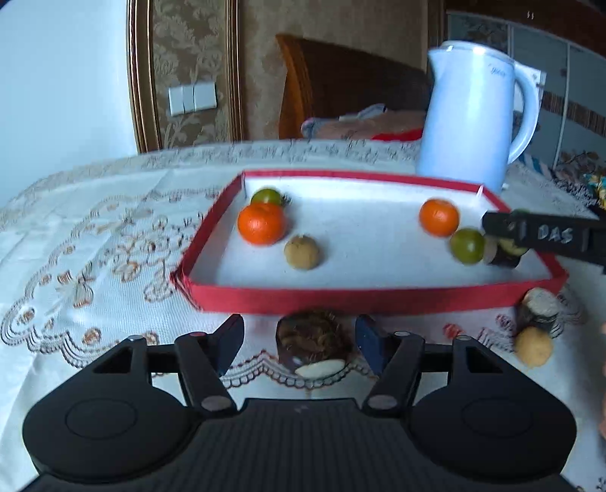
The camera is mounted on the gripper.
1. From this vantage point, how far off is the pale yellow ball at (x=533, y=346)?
0.134 m
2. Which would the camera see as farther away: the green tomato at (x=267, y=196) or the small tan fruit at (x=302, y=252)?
the green tomato
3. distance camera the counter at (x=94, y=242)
0.263 m
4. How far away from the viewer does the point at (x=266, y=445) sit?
0.047 m
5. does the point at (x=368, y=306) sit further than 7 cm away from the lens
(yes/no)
yes
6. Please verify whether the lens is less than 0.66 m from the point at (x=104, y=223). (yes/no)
yes
